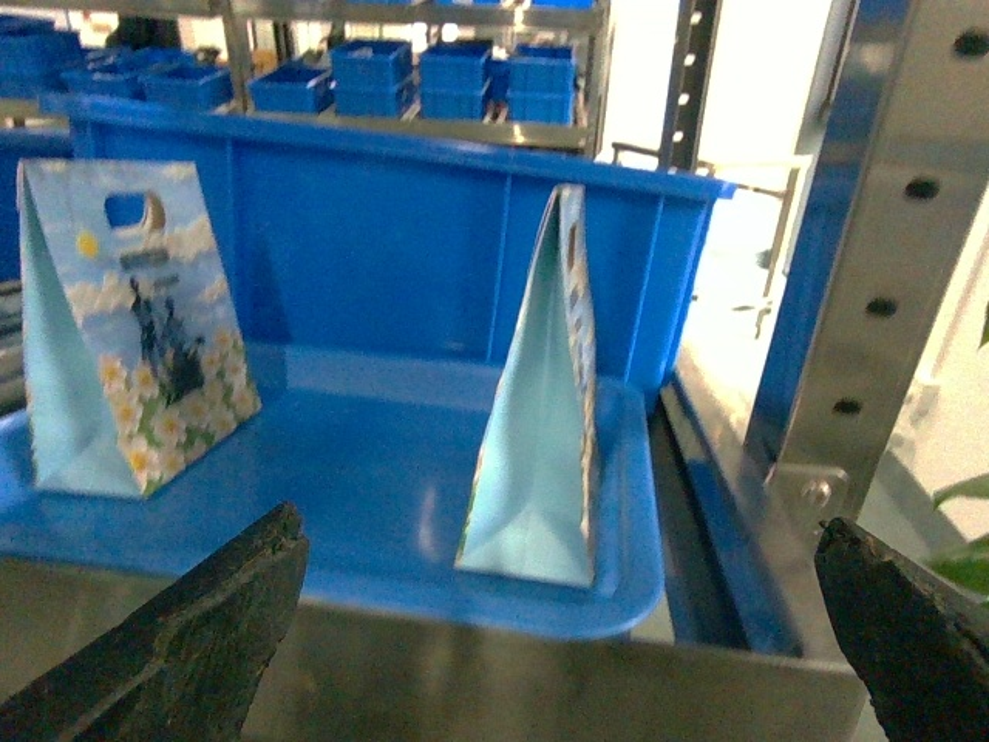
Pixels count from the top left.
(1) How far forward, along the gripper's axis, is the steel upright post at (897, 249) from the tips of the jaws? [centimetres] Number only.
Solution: 17.3
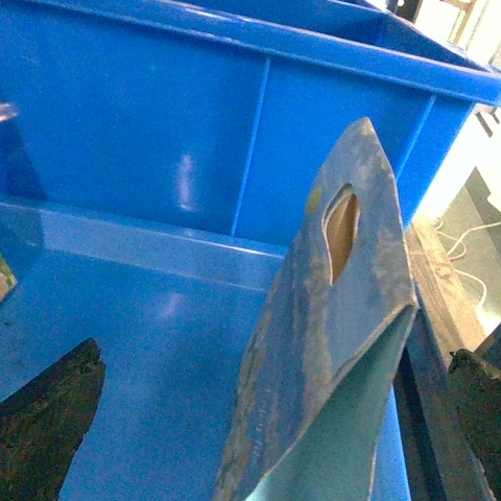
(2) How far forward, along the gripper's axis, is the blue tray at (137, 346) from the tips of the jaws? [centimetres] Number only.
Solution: 12.4
